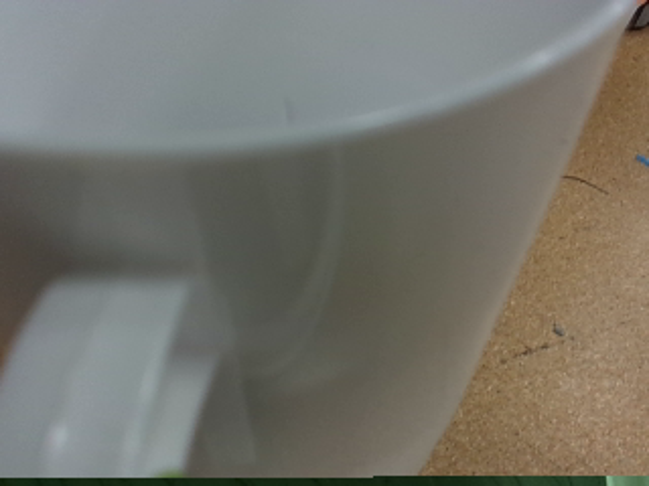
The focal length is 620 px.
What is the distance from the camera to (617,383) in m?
0.29

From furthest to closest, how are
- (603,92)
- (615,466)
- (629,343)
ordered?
(603,92) > (629,343) > (615,466)

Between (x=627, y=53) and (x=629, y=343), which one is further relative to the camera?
(x=627, y=53)

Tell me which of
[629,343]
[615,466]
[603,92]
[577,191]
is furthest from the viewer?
[603,92]

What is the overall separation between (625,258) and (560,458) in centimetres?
13.1

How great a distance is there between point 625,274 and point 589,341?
0.178ft

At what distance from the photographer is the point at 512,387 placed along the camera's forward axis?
289mm

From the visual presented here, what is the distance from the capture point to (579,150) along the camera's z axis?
40.4 centimetres

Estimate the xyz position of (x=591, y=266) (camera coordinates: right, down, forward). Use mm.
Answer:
(140, 13, 340)

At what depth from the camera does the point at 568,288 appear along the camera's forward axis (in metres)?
0.33

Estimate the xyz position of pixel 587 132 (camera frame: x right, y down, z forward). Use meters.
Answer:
(0.168, -0.073, 0.417)

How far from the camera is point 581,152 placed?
403 millimetres

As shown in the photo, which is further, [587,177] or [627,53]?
[627,53]

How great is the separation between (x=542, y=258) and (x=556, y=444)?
0.351 feet

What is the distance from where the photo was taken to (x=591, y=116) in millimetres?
428

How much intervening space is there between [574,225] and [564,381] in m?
0.10

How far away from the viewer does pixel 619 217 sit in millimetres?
367

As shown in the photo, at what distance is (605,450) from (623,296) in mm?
91

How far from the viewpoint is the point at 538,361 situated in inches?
11.76

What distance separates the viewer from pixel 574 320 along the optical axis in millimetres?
316

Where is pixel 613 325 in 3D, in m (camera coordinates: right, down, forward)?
(0.141, 0.042, 0.316)

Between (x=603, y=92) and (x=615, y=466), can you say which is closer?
(x=615, y=466)

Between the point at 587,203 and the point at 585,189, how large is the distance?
12mm
